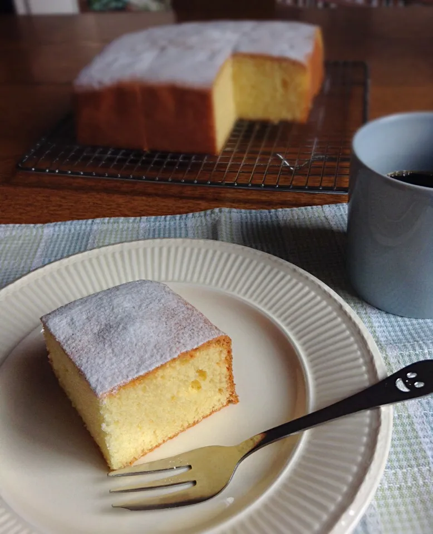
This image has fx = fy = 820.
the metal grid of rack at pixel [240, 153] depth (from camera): 0.65 m
